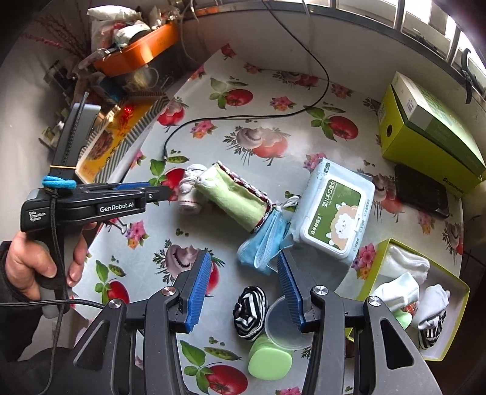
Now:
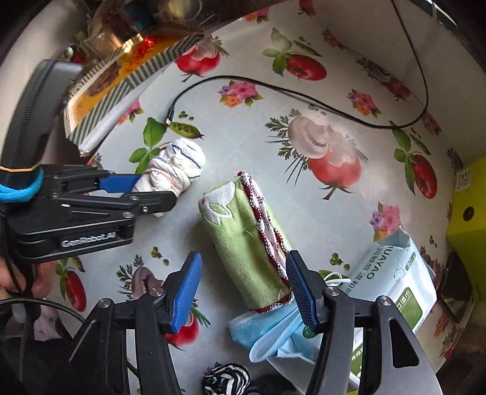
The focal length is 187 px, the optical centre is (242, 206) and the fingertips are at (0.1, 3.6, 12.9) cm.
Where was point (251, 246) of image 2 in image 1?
[236, 190]
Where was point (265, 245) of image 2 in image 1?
[243, 185]
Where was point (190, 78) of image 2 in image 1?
[170, 129]
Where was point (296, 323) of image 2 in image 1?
[275, 228]
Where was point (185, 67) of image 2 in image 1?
[164, 122]
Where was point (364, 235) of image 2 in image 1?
[301, 175]
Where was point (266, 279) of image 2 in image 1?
[252, 202]
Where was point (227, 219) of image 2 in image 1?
[218, 182]
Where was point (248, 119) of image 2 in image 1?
[212, 141]
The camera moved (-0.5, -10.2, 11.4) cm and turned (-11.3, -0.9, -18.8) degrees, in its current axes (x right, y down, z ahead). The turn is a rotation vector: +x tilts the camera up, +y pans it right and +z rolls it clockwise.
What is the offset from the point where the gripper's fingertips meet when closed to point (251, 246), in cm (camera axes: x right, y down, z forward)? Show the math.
In image 1: (236, 190)
Lens distortion: small
With the camera's turn undone = (236, 190) rotated by (11.3, 0.9, 18.8) degrees = (251, 152)
Disparity in y = 152 - 246 = -94 px
Pixels from centre = 152 - 206 = -54 px
Depth = (focal length · move down - pixels from centre · move ahead) / disparity = (187 · (-10.2) - (-54) · 11.4) / (-94) = (-1907.4 - (-615.6)) / (-94) = -1291.8 / (-94) = 13.7 cm
Right of the camera = (x - centre x) · depth / focal length = (251 - 242) · 13.7 / 187 = 0.7 cm
Down from the camera = (y - centre y) · depth / focal length = (246 - 206) · 13.7 / 187 = 2.9 cm
Offset = (right, down, depth) - fingertips = (0.7, 2.9, 13.7) - (0.1, 3.6, 12.9) = (0.6, -0.7, 0.8) cm
Between the fingers? maybe
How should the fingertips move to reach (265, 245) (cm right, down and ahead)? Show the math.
In image 1: (243, 185)
Lens distortion: small
With the camera's turn undone = (243, 185) rotated by (11.3, 0.9, 18.8) degrees = (259, 149)
Disparity in y = 149 - 245 = -96 px
Pixels from centre = 149 - 206 = -57 px
Depth = (focal length · move down - pixels from centre · move ahead) / disparity = (187 · (-10.2) - (-57) · 11.4) / (-96) = (-1907.4 - (-649.8)) / (-96) = -1257.6 / (-96) = 13.1 cm
Right of the camera = (x - centre x) · depth / focal length = (265 - 242) · 13.1 / 187 = 1.6 cm
Down from the camera = (y - centre y) · depth / focal length = (245 - 206) · 13.1 / 187 = 2.7 cm
Offset = (right, down, depth) - fingertips = (1.6, 2.7, 13.1) - (0.1, 3.6, 12.9) = (1.5, -0.9, 0.2) cm
Between the fingers? yes
